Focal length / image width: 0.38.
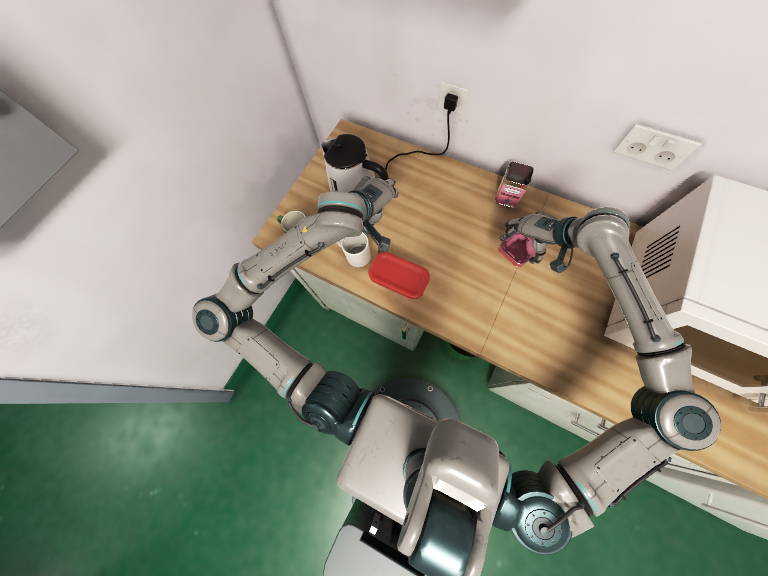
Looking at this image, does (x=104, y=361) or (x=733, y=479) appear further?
(x=104, y=361)

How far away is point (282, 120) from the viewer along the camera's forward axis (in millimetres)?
1175

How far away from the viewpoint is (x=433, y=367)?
168.1cm

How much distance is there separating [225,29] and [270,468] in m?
1.76

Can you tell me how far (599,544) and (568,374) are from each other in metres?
1.15

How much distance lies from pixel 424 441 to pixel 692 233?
728mm

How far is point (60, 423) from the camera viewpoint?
171.1 centimetres

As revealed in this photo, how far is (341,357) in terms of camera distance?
1732 mm

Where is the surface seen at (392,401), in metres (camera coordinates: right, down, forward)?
(0.015, 0.207, 0.569)

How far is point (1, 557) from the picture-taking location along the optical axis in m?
1.51

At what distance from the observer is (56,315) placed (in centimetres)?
77.4

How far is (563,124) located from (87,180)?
3.860 ft

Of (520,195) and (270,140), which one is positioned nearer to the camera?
(520,195)

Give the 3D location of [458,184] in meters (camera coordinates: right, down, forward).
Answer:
(0.252, -0.351, 1.058)

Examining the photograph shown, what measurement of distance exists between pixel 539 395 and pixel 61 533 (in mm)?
2322

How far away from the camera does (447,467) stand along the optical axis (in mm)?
270

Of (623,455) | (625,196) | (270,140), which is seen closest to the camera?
(623,455)

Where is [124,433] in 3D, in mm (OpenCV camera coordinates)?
(-1388, 778, 1671)

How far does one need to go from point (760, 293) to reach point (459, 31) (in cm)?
85.1

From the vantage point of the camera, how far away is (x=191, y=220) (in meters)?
1.00

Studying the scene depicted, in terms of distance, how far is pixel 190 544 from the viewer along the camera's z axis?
1480mm

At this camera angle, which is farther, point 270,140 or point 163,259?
point 270,140

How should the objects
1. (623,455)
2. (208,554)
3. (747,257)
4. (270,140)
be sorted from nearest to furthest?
(623,455)
(747,257)
(270,140)
(208,554)
